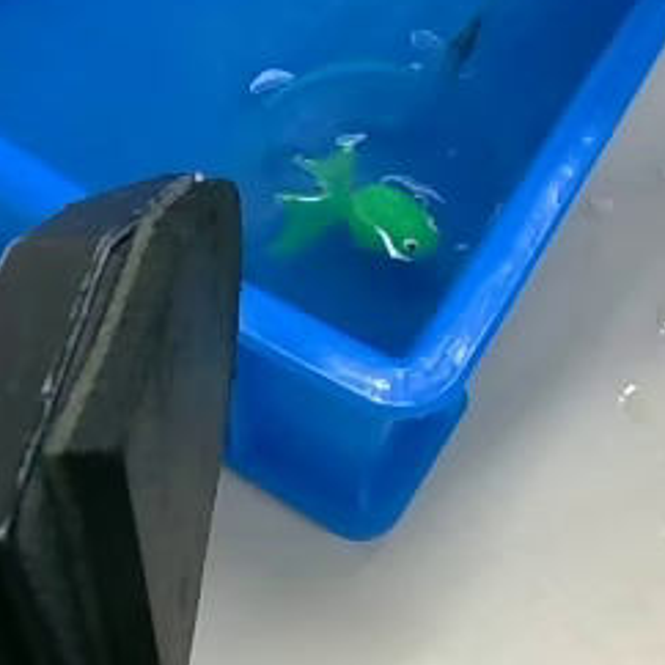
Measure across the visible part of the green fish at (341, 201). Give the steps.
Real size: about 3.1 cm
Endpoints: (278, 198), (421, 205)
Apparent size = sqrt((421 - 278)^2 + (205 - 198)^2) = 143 px
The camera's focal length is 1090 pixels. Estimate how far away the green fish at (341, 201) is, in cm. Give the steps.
Depth = focal length * real size / apparent size = 1090 * 3.1 / 143 = 23.6 cm
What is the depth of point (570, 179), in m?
0.181
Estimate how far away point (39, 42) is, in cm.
24.4
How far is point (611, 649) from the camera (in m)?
0.205
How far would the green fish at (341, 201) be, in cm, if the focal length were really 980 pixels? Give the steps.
Depth = focal length * real size / apparent size = 980 * 3.1 / 143 = 21.2 cm
